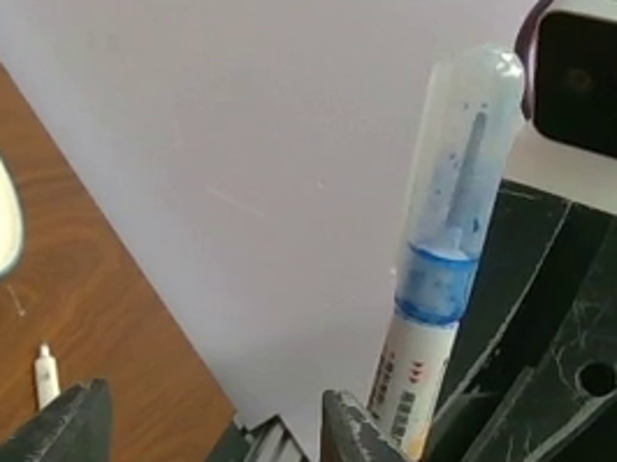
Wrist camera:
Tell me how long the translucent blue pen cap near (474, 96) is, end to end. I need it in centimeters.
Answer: 4.4 cm
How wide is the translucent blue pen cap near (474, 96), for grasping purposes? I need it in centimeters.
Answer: 1.3 cm
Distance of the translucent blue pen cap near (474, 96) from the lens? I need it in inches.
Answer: 5.5 in
